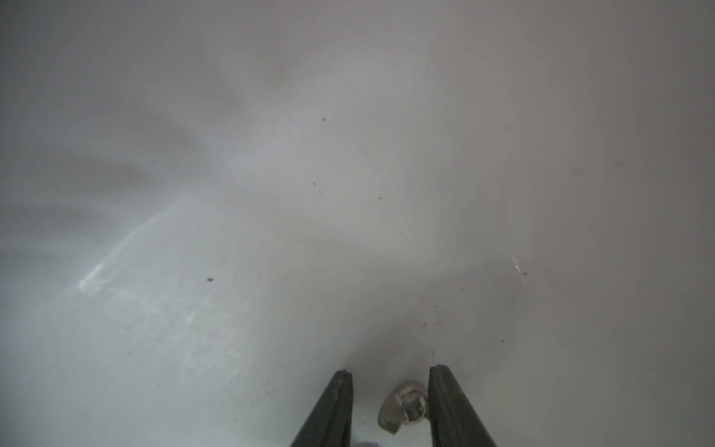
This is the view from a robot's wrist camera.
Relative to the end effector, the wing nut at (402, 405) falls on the right.
